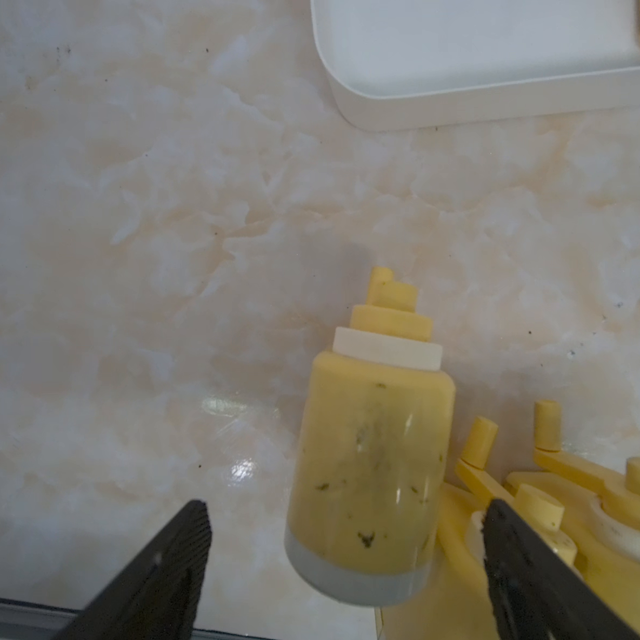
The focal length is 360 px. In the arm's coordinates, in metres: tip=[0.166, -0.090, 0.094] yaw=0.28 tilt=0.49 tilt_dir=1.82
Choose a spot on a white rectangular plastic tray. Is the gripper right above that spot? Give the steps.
White rectangular plastic tray: pixel (423, 61)
Where the gripper would land: (348, 520)
Offset right in the image ≈ 0.041 m
Offset up in the image ≈ 0.171 m
Image right, in the arm's axes = (cos(yaw), sin(yaw)) = (cos(0.28), sin(0.28)) = (0.961, 0.276)
Image up, in the arm's axes = (-sin(yaw), cos(yaw)) = (-0.276, 0.961)
Move = offset right · image right + offset up · image up = 0.041 · (0.961, 0.276) + 0.171 · (-0.276, 0.961) = (-0.008, 0.176) m
Goal = tip + move = (0.166, -0.090) + (-0.008, 0.176) = (0.158, 0.086) m
Distance to move = √((-0.008)² + 0.176²) = 0.176 m
Lined up (within 0.02 m)? 0.176 ≥ 0.02, so no
